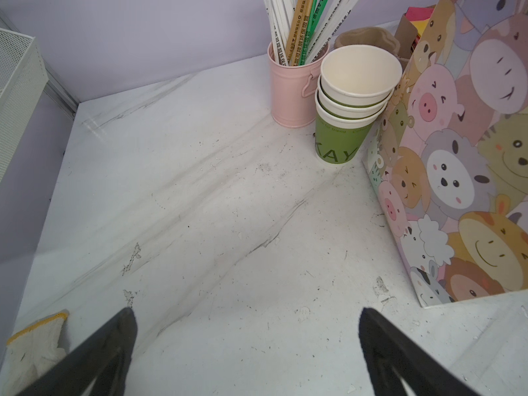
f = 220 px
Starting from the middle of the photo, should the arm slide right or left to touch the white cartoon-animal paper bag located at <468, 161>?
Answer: right
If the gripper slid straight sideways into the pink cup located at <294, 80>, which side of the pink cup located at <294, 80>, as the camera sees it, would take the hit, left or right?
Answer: left
